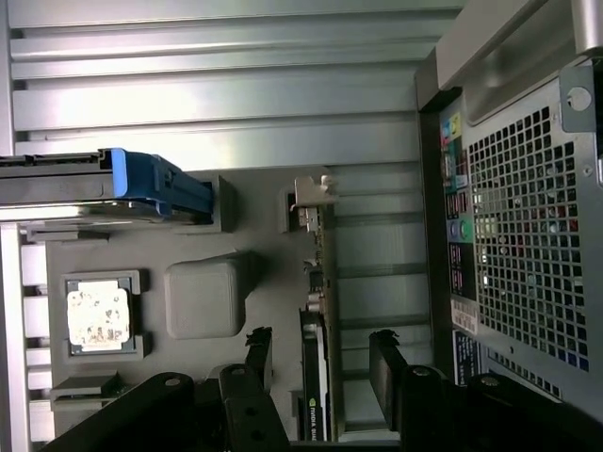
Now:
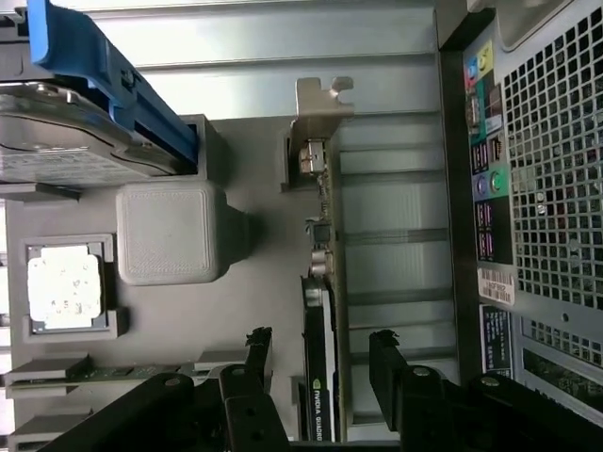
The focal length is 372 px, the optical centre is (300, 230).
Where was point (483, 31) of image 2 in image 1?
[454, 101]
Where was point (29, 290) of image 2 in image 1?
[69, 318]
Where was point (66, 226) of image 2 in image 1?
[98, 262]
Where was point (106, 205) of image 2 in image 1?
[133, 245]
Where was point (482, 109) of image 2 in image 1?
[454, 166]
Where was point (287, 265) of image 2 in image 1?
[288, 295]
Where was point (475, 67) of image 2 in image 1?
[448, 129]
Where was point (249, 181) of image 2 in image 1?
[255, 223]
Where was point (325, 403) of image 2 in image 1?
[319, 417]
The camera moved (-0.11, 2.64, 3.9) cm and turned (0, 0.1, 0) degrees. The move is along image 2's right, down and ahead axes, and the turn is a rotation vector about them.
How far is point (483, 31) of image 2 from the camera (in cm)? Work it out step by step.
In image 1: (454, 101)
Lens distortion: small
Corrected for the turn = (454, 101) rotated by (0, -0.1, 0) degrees = (453, 101)
Disparity in y = 101 - 31 = 70 px
Pixels from centre = 101 - 230 = -129 px
Depth = (focal length * move down - pixels from centre * move ahead) / disparity = (372 * 2.64 - (-129) * 3.9) / 70 = (982.08 - (-503.1)) / 70 = 1485.18 / 70 = 21.2 cm
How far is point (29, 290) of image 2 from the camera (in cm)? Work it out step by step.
In image 1: (69, 318)
Lens distortion: small
Corrected for the turn = (69, 318) rotated by (0, -0.1, 0) degrees = (68, 318)
Disparity in x = 68 - 29 = 39 px
Pixels from centre = 68 - 300 = -232 px
Depth = (focal length * move right - pixels from centre * move ahead) / disparity = (372 * (-0.11) - (-232) * 3.9) / 39 = (-40.92 - (-904.8)) / 39 = 863.88 / 39 = 22.2 cm
